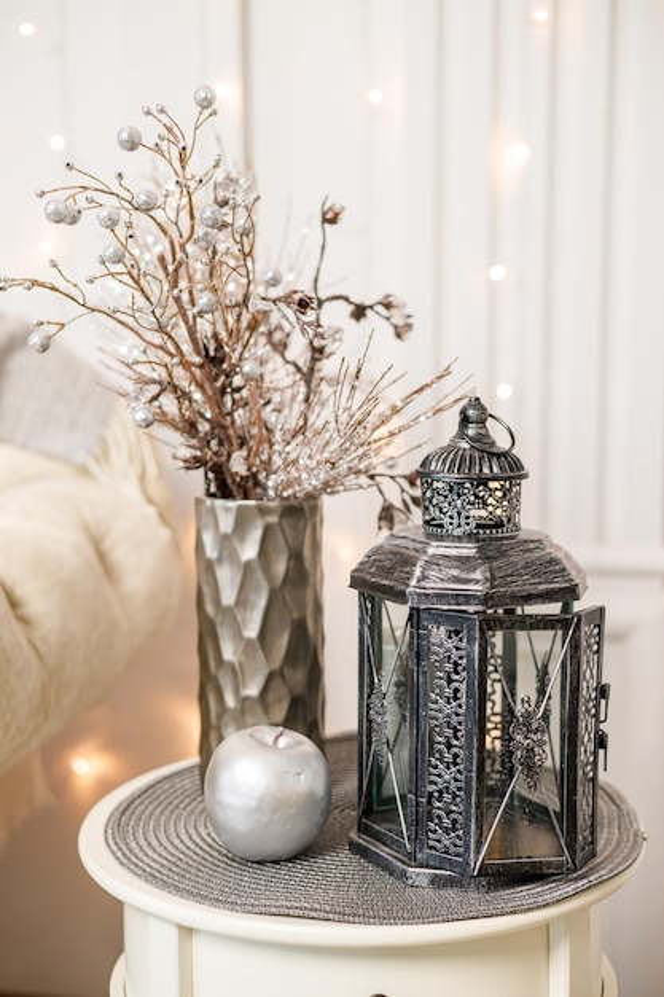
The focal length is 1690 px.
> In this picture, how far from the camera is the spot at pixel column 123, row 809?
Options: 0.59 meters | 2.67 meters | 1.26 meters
1.26 meters
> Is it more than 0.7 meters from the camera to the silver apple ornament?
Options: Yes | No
Yes
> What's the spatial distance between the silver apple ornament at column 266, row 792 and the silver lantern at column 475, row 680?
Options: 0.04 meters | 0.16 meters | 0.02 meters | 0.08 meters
0.16 meters
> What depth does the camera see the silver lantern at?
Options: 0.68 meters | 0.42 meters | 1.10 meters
1.10 meters
